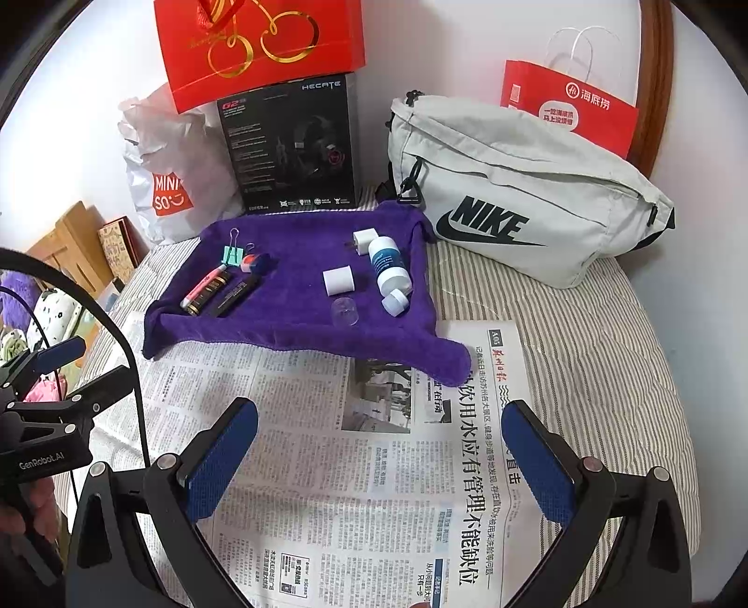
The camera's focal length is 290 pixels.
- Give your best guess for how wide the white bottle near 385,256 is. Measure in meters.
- It's about 0.032 m across.
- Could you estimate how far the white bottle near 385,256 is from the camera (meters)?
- Close to 0.319 m.
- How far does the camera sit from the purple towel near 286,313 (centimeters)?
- Maybe 31.7 cm.
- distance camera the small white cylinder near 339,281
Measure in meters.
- It's 0.314 m away.
